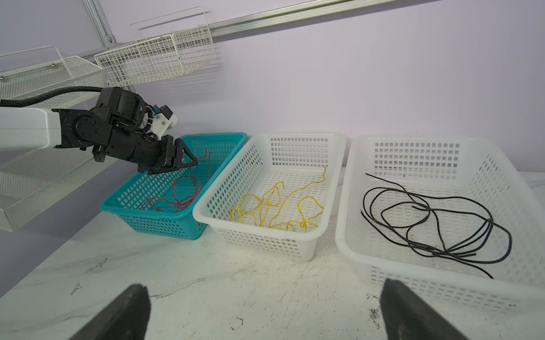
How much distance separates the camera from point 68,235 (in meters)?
0.703

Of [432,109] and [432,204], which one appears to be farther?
[432,109]

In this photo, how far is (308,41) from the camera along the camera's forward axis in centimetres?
58.5

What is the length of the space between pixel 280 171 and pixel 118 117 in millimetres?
427

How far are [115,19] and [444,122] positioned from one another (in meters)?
0.949

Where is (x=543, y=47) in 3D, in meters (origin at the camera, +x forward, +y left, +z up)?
(0.472, -0.506, 0.215)

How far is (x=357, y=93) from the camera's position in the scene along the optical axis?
0.612 meters

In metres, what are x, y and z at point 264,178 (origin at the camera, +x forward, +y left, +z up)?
(0.710, 0.024, -0.021)

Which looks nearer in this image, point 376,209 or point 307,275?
point 307,275

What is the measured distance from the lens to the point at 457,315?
373 mm

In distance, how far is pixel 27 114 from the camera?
1.082 feet

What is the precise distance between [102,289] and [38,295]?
0.492 ft

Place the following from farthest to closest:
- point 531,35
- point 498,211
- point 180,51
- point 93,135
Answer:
point 180,51
point 531,35
point 498,211
point 93,135

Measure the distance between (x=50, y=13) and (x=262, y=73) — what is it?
1.937 ft

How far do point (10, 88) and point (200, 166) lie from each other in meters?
0.491

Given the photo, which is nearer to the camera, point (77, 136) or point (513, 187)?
point (77, 136)

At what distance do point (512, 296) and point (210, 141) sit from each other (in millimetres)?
712

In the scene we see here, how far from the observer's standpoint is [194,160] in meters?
0.595

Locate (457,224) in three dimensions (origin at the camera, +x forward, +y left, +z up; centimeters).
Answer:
(47.8, -33.9, -9.2)

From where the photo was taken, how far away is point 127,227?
0.651 meters

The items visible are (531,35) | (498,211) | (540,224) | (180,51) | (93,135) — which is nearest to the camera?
(540,224)

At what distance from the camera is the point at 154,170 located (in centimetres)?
53.4

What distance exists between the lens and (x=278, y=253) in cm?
50.5
